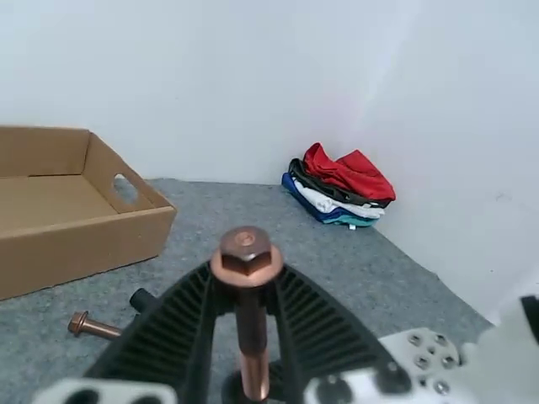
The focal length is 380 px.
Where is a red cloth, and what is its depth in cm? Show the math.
Position in the image: (352, 172)
Edges: (305, 153), (390, 184)
Apparent size = sqrt((390 - 305)**2 + (184 - 153)**2) = 90 px
True size ~ 18.1 cm
Distance from the camera = focal length * true size / apparent size = 380 * 18.1 / 90 = 76.4 cm
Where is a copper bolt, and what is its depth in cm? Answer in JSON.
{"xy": [79, 324], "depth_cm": 30.4}
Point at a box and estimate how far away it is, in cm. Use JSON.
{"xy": [68, 226], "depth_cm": 31.5}
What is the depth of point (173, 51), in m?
0.506
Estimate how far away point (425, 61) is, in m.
0.709
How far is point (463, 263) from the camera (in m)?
0.676
